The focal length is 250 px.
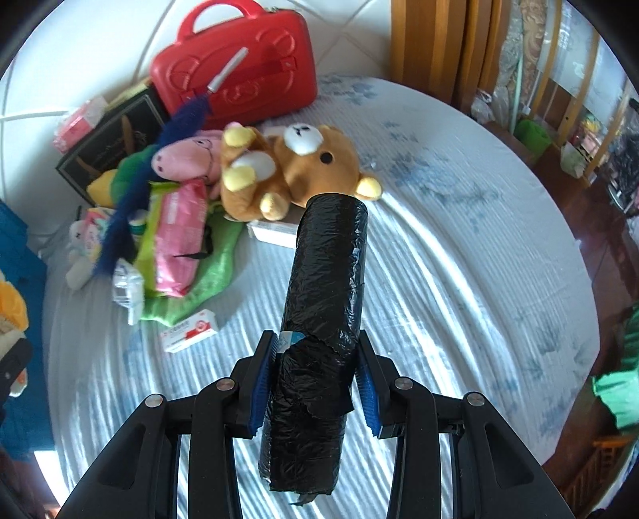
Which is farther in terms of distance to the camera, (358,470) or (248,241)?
(248,241)

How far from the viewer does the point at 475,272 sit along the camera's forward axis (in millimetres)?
255

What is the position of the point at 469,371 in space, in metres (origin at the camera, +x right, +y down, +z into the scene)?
(0.165, 0.105, 0.210)

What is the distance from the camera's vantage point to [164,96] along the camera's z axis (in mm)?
292

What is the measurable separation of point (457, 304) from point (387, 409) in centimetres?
22.4

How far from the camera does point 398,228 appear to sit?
29.1cm

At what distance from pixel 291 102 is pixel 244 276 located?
35.2 cm

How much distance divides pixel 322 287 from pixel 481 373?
228 mm

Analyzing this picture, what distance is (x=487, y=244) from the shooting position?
26.7 centimetres

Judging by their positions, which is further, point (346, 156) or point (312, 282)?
point (346, 156)

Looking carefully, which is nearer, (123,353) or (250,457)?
(250,457)

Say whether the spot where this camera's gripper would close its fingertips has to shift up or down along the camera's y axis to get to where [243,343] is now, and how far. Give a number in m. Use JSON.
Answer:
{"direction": "down", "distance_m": 0.041}

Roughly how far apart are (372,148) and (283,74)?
0.21 metres

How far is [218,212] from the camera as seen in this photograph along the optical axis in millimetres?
319

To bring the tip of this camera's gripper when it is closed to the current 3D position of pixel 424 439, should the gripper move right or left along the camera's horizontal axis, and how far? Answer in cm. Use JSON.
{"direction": "right", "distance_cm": 2.9}

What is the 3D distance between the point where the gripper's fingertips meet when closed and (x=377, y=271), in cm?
16.4

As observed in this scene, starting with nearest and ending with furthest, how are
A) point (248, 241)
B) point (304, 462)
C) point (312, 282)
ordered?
point (304, 462)
point (312, 282)
point (248, 241)

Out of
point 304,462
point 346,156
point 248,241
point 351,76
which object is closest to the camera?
point 304,462

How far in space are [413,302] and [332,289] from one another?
7.00 inches

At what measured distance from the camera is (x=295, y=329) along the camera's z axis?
9.9cm

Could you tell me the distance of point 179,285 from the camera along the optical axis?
0.855 feet

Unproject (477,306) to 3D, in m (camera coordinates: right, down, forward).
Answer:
(0.185, 0.038, 0.235)

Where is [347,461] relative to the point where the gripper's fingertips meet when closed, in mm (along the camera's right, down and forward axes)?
(31, 152, 63)

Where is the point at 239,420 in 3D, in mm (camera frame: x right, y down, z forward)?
(-23, 45, 62)

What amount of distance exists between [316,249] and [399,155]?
32.4 cm

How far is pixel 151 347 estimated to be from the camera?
0.861ft

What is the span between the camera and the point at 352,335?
0.10 meters
